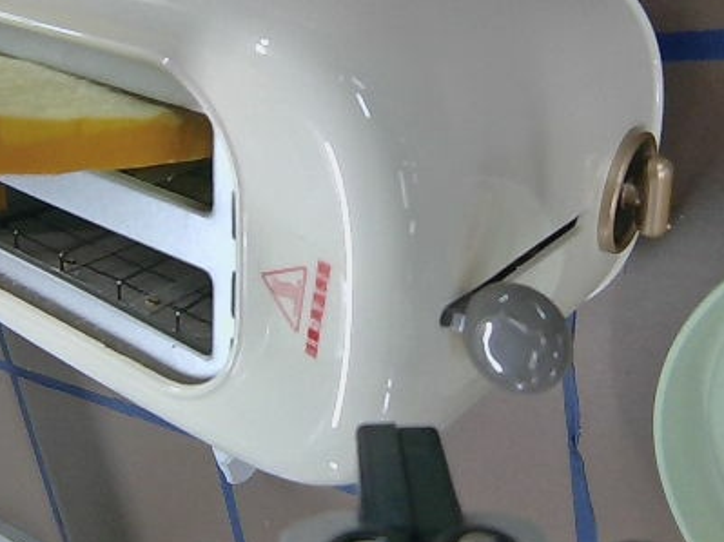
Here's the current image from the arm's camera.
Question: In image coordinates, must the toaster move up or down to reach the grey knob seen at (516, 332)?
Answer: down

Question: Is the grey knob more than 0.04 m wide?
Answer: no

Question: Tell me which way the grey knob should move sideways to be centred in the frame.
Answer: left

